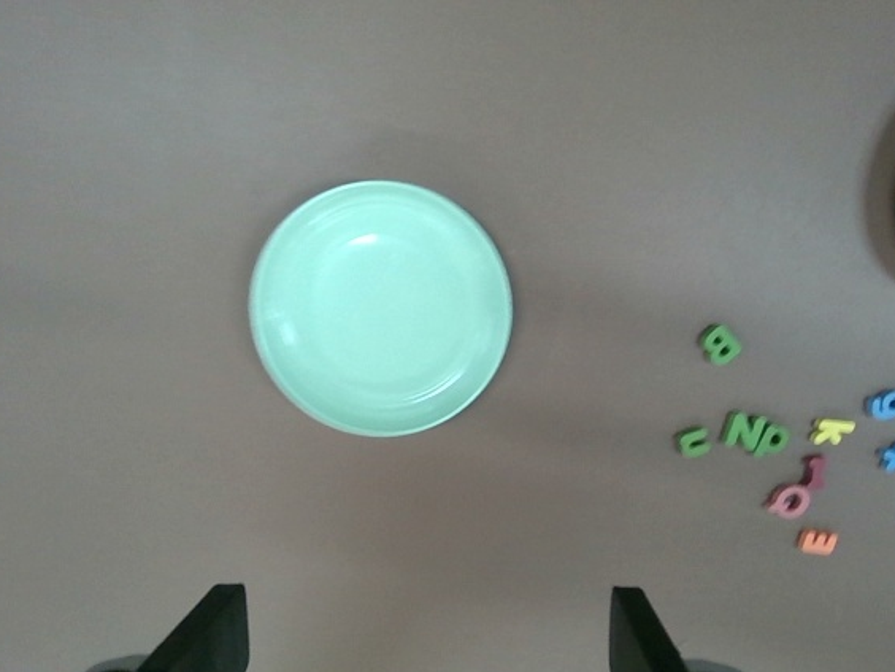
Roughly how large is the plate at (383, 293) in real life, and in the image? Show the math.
Actual span ≈ 20.2 cm
Edges: (249, 308), (511, 308)
Apparent span = 511 - 249 = 262 px
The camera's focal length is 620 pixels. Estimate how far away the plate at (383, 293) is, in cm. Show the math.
Distance = focal length * actual span / apparent span = 620 * 20.2 / 262 = 47.8 cm
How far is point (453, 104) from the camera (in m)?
0.464
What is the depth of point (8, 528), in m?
0.539
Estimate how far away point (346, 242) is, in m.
0.483
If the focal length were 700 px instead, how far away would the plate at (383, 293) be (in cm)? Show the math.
Distance = focal length * actual span / apparent span = 700 * 20.2 / 262 = 54.0 cm
